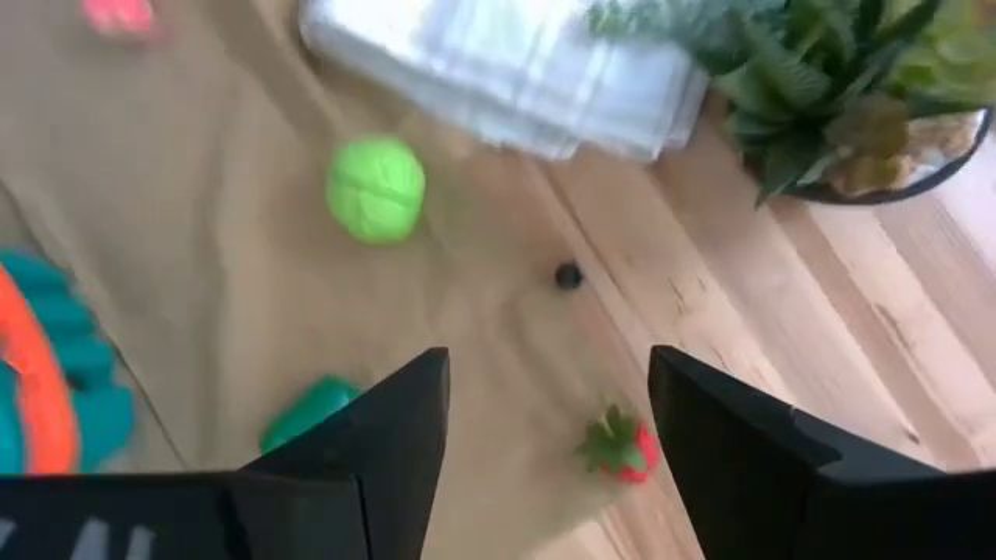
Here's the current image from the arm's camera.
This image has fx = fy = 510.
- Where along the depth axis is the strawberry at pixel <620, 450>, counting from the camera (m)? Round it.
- approximately 0.24 m
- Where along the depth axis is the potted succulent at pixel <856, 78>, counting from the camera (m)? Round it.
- approximately 0.17 m
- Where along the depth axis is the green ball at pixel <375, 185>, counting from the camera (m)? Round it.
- approximately 0.24 m
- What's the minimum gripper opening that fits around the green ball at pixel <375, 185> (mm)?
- approximately 47 mm
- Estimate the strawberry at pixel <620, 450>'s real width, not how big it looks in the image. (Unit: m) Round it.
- approximately 0.04 m
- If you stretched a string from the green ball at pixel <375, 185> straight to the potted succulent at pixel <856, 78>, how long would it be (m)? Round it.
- approximately 0.19 m
